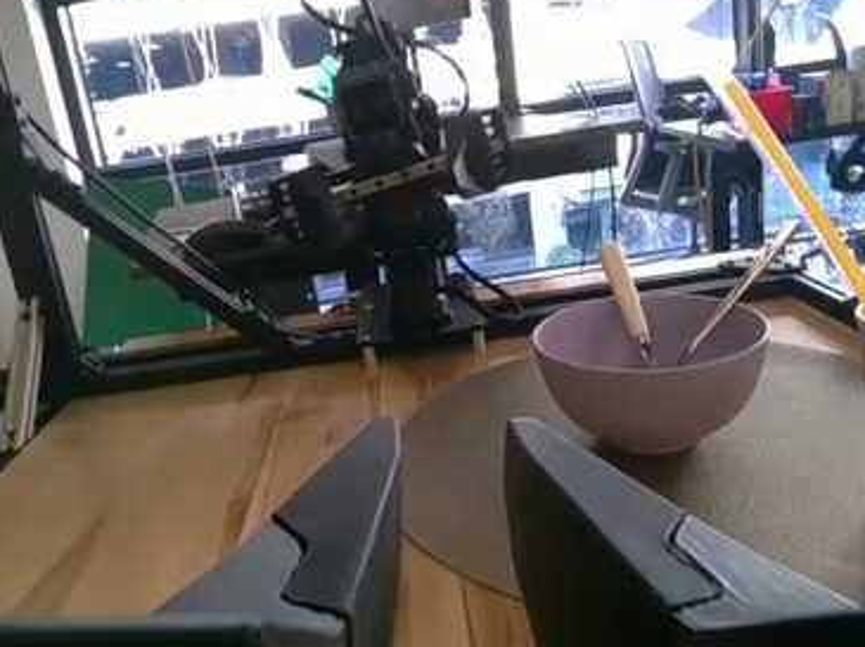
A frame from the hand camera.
Judging from the image, how far is the purple bowl near column 652, row 373 from the pale handle near column 629, row 299?
Estimated: 135 millimetres.

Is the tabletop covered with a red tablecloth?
No, it's bare wood with a round mat.

Is it the purple bowl near column 652, row 373 or the pale handle near column 629, row 299 that's farther from the camera?
The pale handle is farther.

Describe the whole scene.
A wooden table holds a round grey-brown mat with a purple bowl on it, and utensils rest in the bowl. A black robot arm is mounted at the far side of the table, in front of large bright windows. Dark gripper fingers reach in from the bottom, and a chair and other items can be seen in the background.

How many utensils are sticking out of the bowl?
There are two utensils in the bowl.

